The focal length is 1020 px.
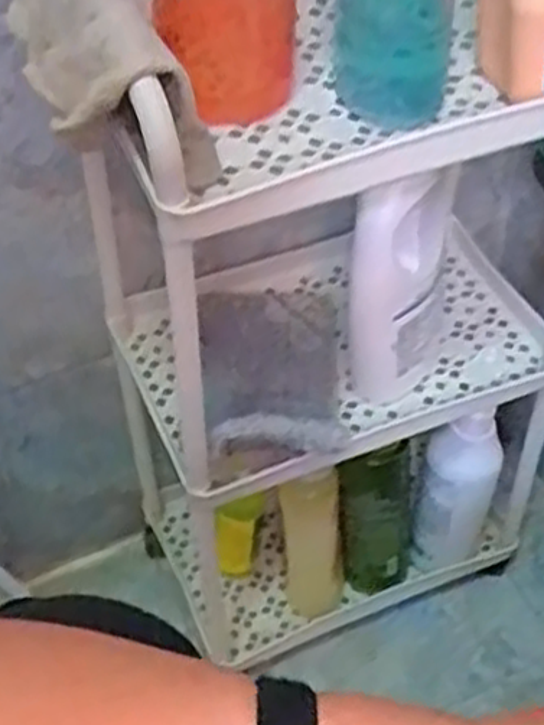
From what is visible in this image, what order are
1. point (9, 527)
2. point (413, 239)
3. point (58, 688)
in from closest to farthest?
point (58, 688) < point (413, 239) < point (9, 527)

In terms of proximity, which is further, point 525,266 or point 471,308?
point 525,266

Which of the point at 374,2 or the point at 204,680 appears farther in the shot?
the point at 374,2

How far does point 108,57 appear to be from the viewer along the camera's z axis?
482mm

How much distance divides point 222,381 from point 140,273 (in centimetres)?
11.9

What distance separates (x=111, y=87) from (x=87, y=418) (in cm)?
43.4

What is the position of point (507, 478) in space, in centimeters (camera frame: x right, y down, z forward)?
(20.4, 10.1, 87.6)

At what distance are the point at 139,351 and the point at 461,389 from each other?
253 millimetres

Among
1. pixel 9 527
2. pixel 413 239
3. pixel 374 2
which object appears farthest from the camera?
pixel 9 527

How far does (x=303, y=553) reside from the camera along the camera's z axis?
0.931 m

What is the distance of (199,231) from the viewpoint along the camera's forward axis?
505mm

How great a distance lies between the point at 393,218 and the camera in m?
0.656

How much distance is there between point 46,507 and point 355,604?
0.296 m

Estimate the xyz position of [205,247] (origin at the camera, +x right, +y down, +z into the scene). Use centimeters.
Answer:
(-5.3, -9.1, 82.0)

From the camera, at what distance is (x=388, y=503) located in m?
0.869

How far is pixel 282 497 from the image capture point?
867 millimetres

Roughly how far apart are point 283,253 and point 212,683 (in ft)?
1.799

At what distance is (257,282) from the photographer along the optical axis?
858 mm

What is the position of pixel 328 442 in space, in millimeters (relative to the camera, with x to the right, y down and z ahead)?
(37, 53, 667)

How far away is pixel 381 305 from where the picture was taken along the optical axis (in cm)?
69.5

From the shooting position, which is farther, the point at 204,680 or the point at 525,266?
the point at 525,266

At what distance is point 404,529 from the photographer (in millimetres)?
895

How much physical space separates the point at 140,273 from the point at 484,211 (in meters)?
0.349
